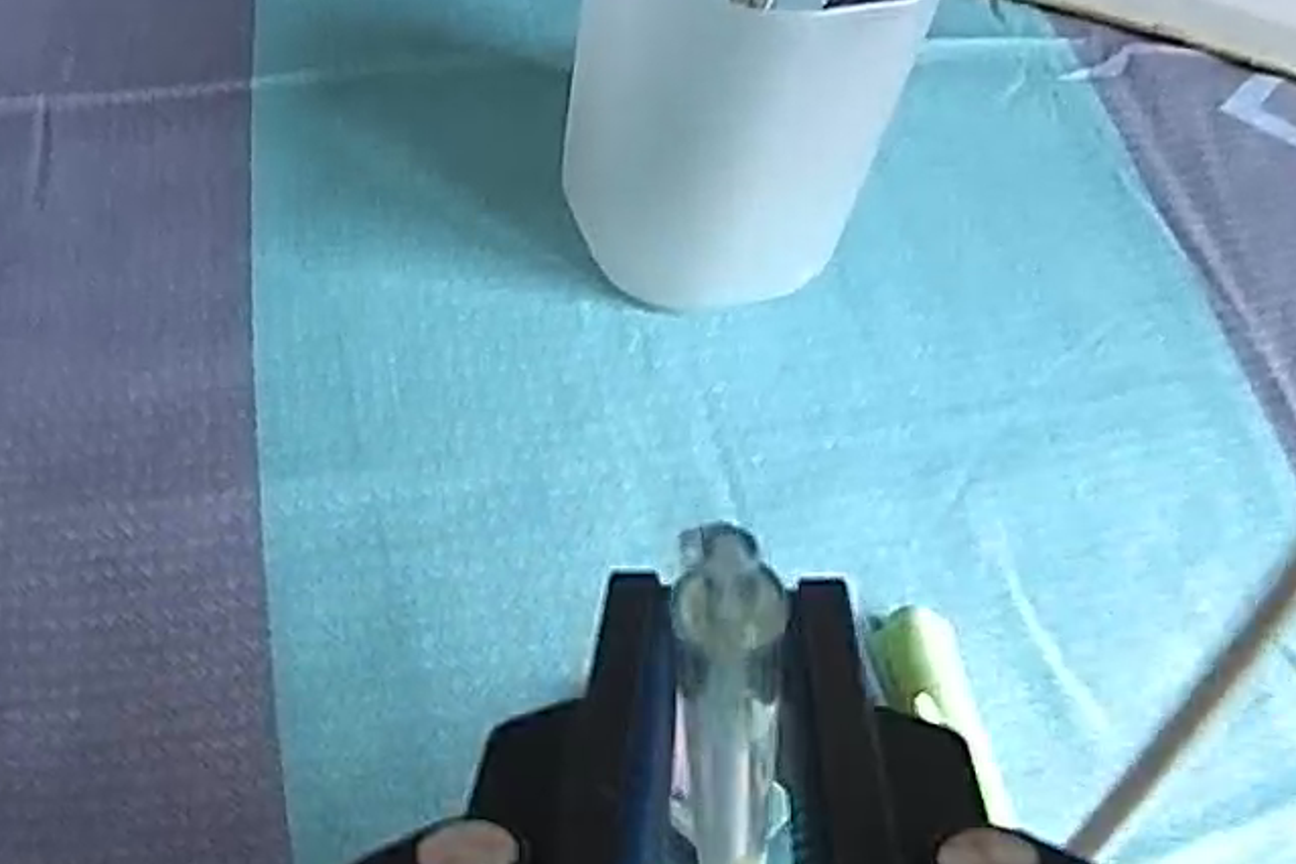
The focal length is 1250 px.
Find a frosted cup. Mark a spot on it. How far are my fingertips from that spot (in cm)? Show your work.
Where the fingertips would meet: pixel (742, 627), depth: about 13.1 cm
Frosted cup: pixel (718, 136), depth: about 24.9 cm
Ahead = object depth - fingertip depth = 24.9 - 13.1 = 11.8 cm
Right of the fingertips: about -0.5 cm
Down from the fingertips: about -6.8 cm
Straight-line distance = sqrt(ahead^2 + right^2 + down^2) = sqrt(11.8^2 + (-0.5)^2 + (-6.8)^2) = 13.6 cm
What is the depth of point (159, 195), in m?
0.29
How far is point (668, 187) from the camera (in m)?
0.27
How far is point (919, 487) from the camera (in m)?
0.28
